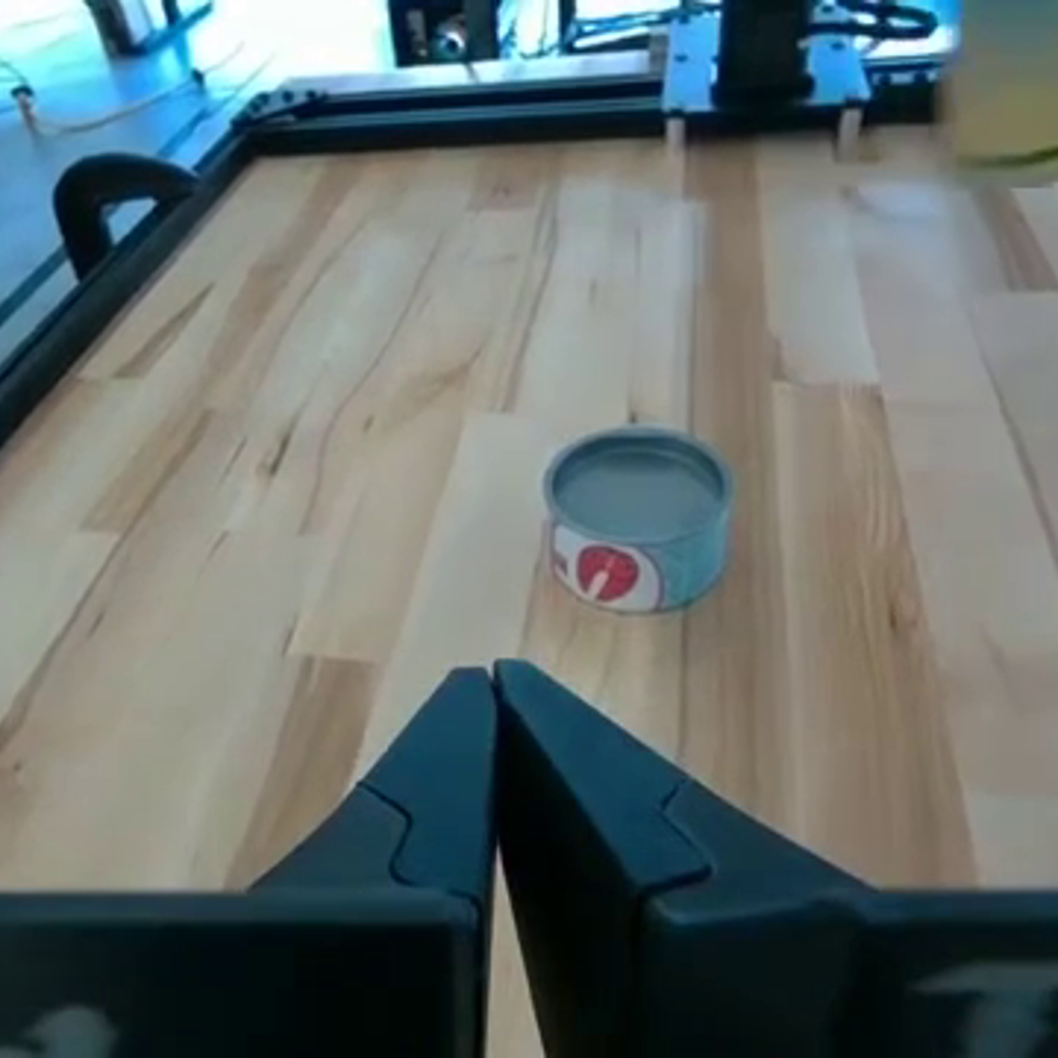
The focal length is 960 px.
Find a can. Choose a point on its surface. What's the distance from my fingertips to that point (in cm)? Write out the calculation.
Where the fingertips would meet: pixel (486, 705), depth ≈ 11.0 cm
Can: pixel (639, 483), depth ≈ 34.3 cm
Forward = object depth - fingertip depth = 34.3 - 11.0 = 23.3 cm
Right of the fingertips ≈ 7.7 cm
Down from the fingertips ≈ -3.9 cm
Total distance = √(forward² + right² + down²) = √(23.3² + 7.7² + (-3.9)²) = 24.8 cm
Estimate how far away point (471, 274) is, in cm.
53.3
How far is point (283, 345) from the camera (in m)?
0.50
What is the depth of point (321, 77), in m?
0.79
